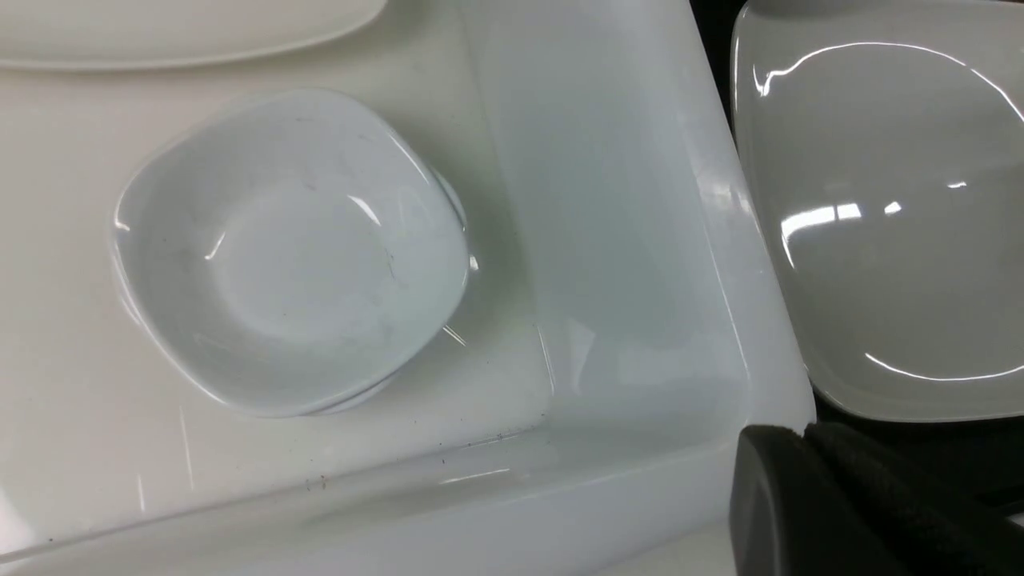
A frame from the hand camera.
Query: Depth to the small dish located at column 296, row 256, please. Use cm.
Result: The depth is 30.1cm.
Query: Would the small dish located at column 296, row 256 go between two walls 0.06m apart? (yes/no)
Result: No.
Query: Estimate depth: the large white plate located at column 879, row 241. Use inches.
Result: 15.7in or so.
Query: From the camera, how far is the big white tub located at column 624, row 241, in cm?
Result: It's roughly 25.7cm from the lens.
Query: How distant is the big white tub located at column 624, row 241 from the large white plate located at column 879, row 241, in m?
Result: Approximately 0.215m.
